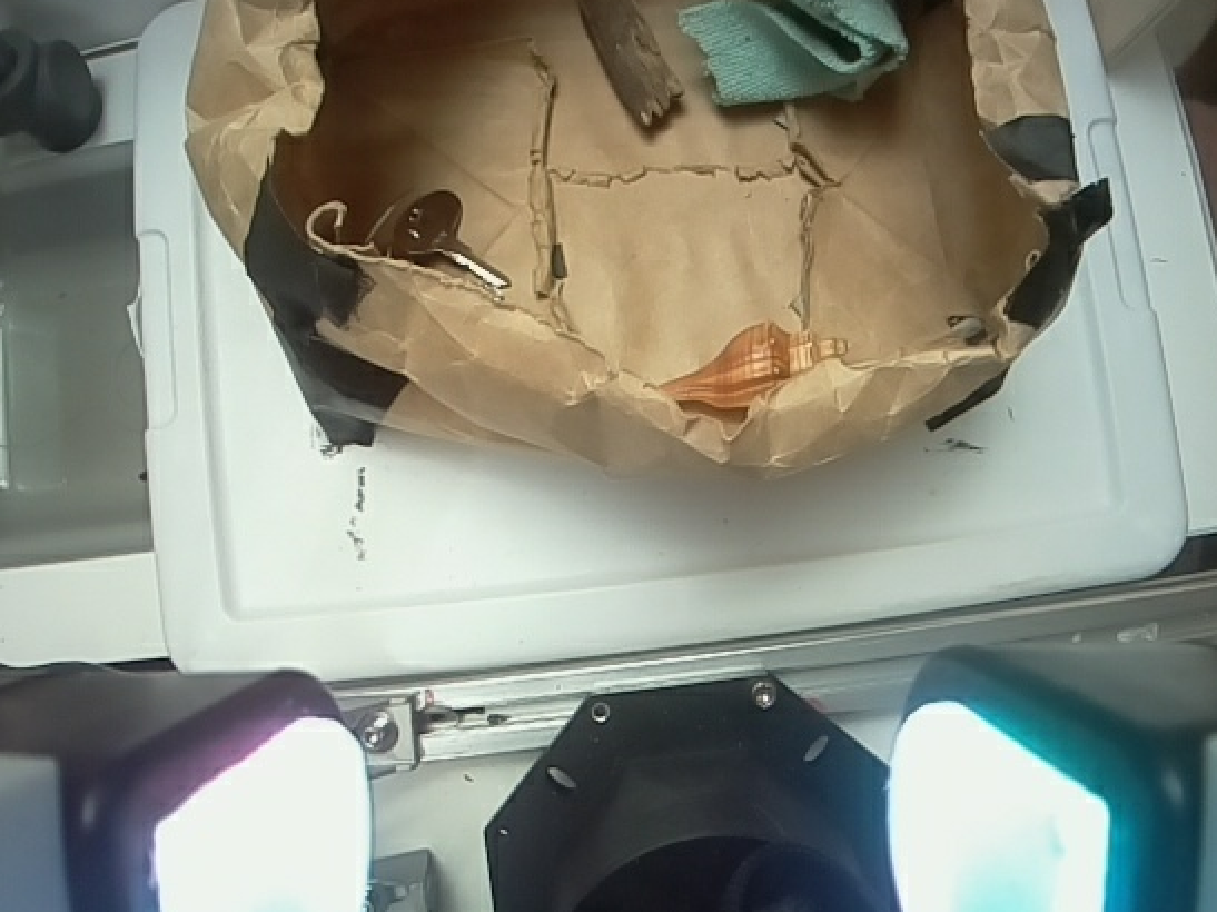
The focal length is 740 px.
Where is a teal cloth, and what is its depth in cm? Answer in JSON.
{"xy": [830, 36], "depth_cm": 25.9}
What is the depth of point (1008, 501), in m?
0.284
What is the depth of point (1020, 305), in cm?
16.9
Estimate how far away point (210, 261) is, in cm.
30.4
